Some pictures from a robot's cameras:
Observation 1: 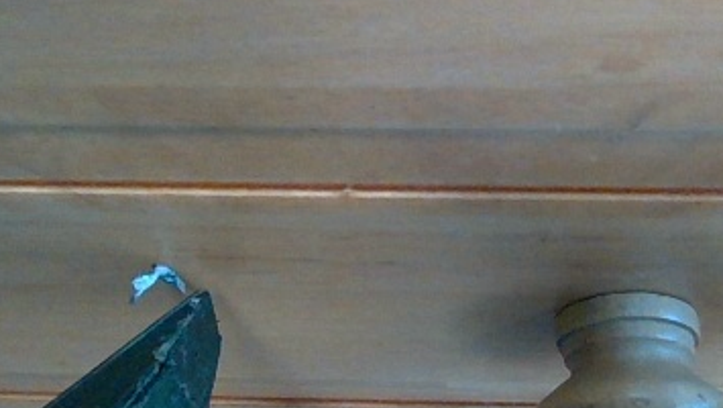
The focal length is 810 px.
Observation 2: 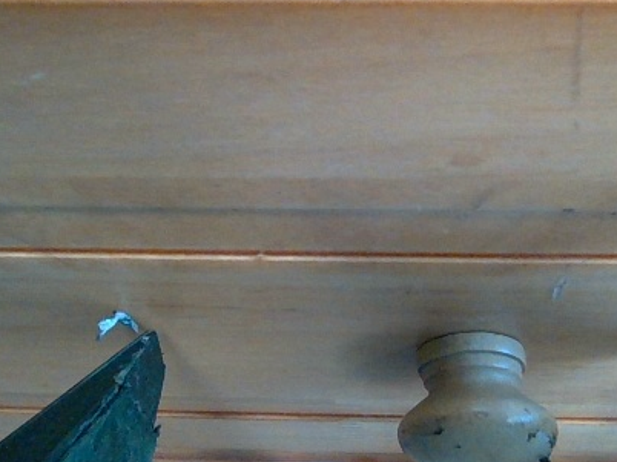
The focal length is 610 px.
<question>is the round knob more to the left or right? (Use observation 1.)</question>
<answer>right</answer>
